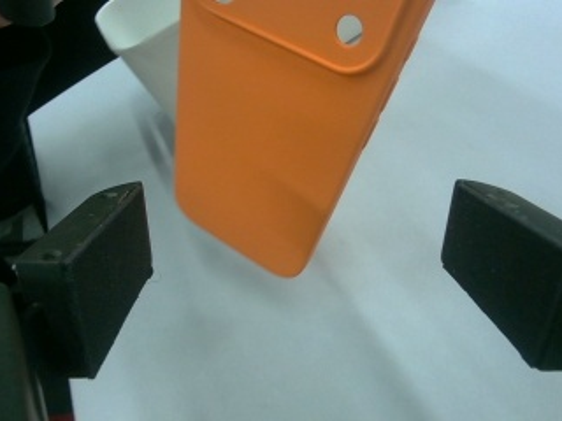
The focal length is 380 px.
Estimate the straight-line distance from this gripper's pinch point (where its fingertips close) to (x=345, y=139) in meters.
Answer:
0.035

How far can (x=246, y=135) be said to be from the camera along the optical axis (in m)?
0.137

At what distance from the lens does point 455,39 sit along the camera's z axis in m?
0.291

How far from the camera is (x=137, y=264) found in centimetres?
9.1

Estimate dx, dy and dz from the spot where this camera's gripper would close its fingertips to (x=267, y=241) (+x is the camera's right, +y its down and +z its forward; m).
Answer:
(-0.011, 0.005, 0.051)

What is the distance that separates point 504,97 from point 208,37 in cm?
20.8

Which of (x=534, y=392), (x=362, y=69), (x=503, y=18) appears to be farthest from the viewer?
(x=503, y=18)

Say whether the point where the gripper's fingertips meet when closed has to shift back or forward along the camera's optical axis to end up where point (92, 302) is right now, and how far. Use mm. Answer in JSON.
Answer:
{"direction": "back", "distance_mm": 42}

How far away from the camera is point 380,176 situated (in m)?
0.242

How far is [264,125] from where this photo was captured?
13.1 centimetres

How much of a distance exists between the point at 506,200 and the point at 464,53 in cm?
23.8

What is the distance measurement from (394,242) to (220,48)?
14.2cm

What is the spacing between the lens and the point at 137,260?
0.091 metres

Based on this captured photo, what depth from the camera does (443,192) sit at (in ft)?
0.729

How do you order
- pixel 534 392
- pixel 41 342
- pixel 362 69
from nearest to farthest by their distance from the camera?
pixel 41 342
pixel 362 69
pixel 534 392

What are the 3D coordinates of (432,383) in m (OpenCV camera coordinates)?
(0.067, 0.077, 0.171)

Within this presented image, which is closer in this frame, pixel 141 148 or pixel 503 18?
pixel 503 18

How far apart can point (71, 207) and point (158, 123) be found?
10.8 centimetres

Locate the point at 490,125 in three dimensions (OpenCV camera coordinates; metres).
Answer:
(0.129, -0.052, 0.237)

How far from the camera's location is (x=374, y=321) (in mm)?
193

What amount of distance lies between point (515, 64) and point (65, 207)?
0.365 metres

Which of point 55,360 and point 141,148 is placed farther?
point 141,148

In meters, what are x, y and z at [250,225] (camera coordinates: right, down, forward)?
(-0.013, 0.006, 0.163)

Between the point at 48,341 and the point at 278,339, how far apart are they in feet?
0.491

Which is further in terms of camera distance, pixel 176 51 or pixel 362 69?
pixel 176 51

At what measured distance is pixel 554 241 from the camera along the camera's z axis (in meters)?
0.070

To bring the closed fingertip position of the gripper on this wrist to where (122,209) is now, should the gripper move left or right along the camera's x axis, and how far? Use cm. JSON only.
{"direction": "left", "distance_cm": 4.1}
